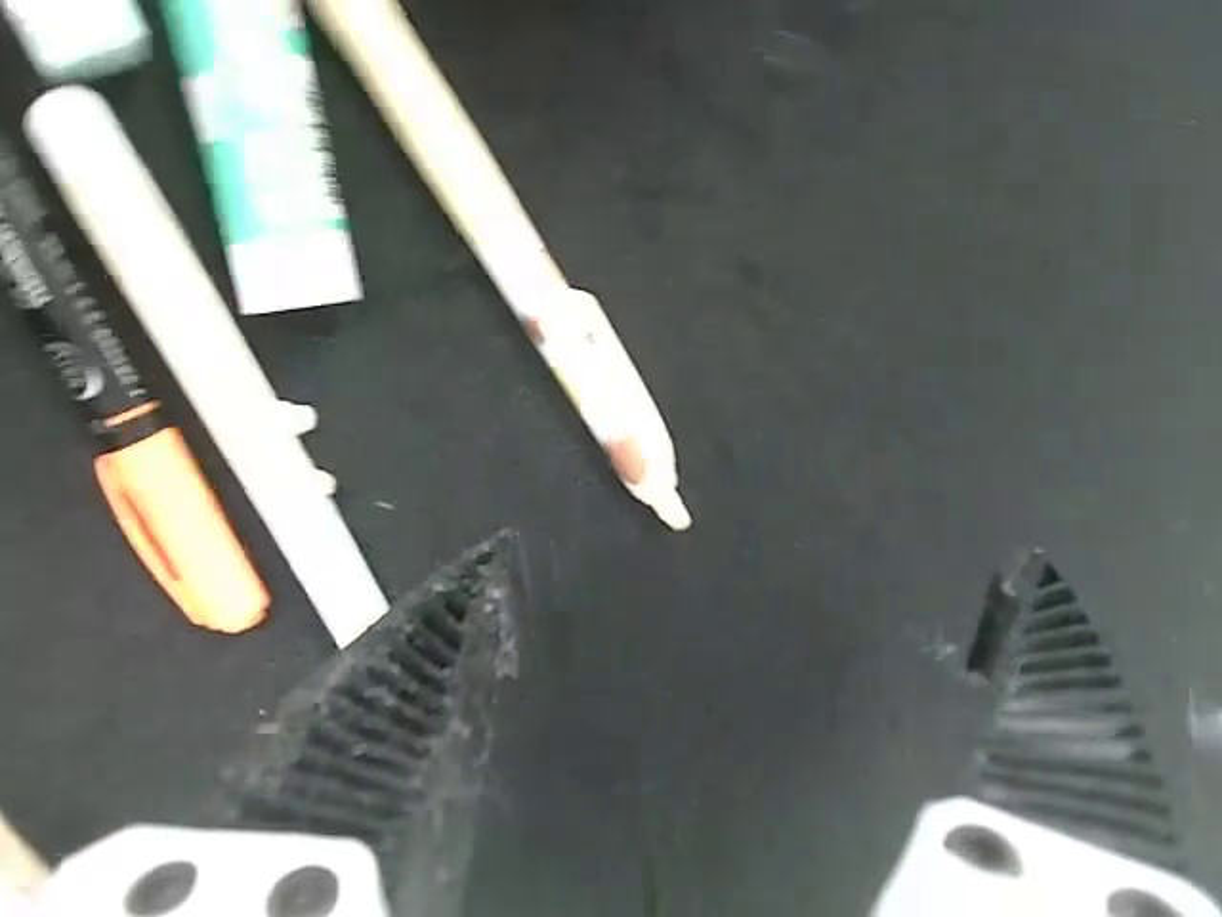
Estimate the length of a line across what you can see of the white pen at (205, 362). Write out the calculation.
Physical size ≈ 1.5 cm
Opposite edges: (176, 380), (244, 338)
Size in the image = √((244 - 176)² + (380 - 338)²) = 80 px
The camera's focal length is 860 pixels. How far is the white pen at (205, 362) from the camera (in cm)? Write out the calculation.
Depth = focal length × physical size / size in the image = 860 × 1.5 / 80 = 16.1 cm
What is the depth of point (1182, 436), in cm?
28.0
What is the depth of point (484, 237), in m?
0.179
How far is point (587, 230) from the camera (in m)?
0.193
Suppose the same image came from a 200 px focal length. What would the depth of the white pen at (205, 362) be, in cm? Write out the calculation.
Depth = focal length × physical size / size in the image = 200 × 1.5 / 80 = 3.8 cm
